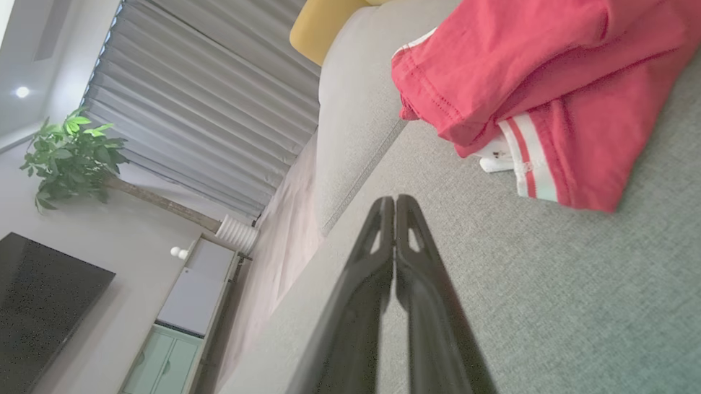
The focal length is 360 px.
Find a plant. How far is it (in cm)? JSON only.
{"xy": [73, 153], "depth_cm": 283.8}
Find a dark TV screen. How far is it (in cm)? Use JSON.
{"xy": [7, 316], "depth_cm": 191.4}
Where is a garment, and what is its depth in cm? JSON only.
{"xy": [578, 34], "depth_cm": 15.3}
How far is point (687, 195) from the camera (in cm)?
13.6
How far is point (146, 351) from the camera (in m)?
2.010
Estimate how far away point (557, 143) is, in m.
0.169
